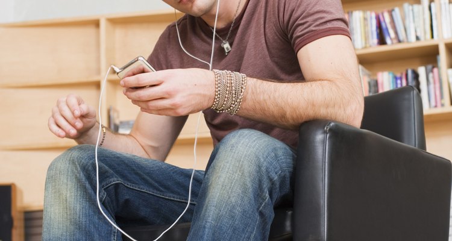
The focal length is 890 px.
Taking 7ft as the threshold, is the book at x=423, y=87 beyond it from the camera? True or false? True
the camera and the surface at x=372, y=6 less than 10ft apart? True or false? False
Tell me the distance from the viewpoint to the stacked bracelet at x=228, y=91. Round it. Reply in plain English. The stacked bracelet at x=228, y=91 has a depth from the camera of 6ft.
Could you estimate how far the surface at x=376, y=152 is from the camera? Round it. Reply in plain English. Seen from the camera, the surface at x=376, y=152 lies at a depth of 6ft.
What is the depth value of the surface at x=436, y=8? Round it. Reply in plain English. Relative to the camera, the surface at x=436, y=8 sits at a depth of 13ft.
